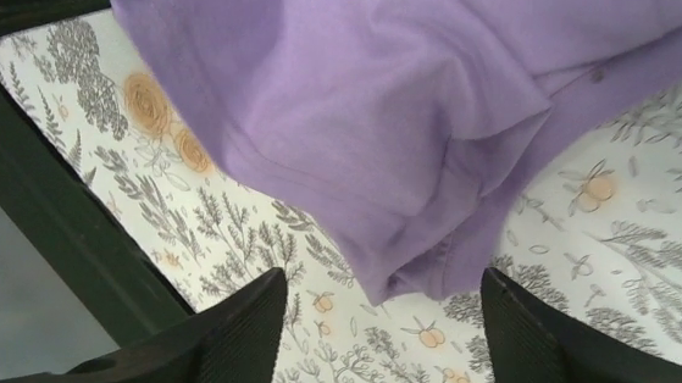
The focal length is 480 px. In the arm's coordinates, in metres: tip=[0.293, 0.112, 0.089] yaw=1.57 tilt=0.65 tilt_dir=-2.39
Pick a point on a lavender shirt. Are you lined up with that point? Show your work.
Lavender shirt: pixel (382, 71)
Going straight down, the gripper lands at: (451, 210)
Offset right in the image: about -0.025 m
Offset up in the image: about 0.055 m
Image right, in the arm's axes = (cos(yaw), sin(yaw)) = (cos(1.57), sin(1.57)) = (0.001, 1.000)
Image up, in the arm's axes = (-sin(yaw), cos(yaw)) = (-1.000, 0.001)
Move = offset right * image right + offset up * image up = -0.025 * (0.001, 1.000) + 0.055 * (-1.000, 0.001) = (-0.055, -0.025) m
New position = tip + move = (0.293, 0.112) + (-0.055, -0.025) = (0.238, 0.087) m
Length of the move = sqrt((-0.055)^2 + (-0.025)^2) = 0.060 m
Lined up (within 0.02 m)? 0.060 >= 0.02, so no
